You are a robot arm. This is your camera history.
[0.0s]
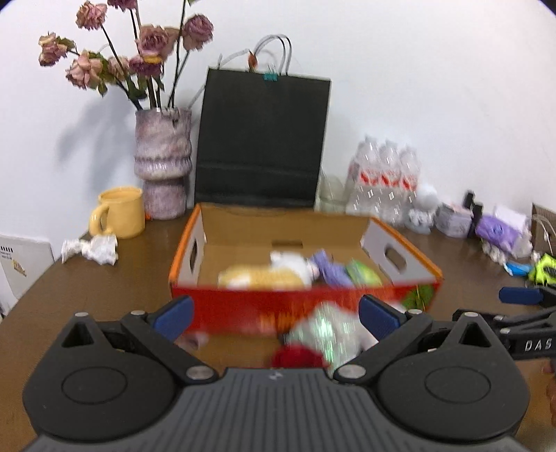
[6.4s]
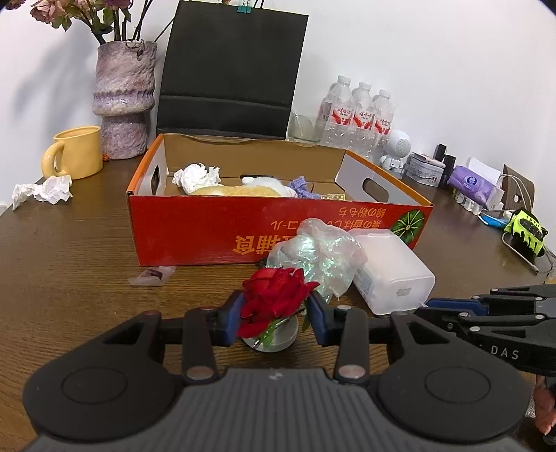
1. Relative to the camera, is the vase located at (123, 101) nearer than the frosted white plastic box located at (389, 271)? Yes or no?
No.
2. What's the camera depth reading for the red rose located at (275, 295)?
About 0.139m.
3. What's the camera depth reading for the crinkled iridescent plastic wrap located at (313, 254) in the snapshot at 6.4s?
About 0.194m.
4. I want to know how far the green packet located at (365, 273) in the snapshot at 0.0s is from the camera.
About 0.344m.
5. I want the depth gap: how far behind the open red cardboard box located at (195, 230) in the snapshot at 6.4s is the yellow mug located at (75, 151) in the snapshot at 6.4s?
About 0.110m.
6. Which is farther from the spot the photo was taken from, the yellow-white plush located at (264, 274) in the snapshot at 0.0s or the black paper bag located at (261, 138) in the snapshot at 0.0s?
The black paper bag.
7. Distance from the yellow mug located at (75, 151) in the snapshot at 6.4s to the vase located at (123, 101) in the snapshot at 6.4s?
About 0.131m.
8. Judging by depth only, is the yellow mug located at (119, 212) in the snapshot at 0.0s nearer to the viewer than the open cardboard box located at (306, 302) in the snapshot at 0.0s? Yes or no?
No.
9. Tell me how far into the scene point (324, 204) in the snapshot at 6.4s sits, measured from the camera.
About 0.222m.
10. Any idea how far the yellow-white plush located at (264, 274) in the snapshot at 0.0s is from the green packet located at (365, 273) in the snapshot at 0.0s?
About 0.149m.
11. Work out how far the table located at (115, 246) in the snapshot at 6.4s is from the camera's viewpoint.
About 0.225m.
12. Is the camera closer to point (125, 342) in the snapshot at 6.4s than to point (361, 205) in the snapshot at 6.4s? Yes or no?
Yes.
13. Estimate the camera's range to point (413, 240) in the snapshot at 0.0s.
About 0.589m.
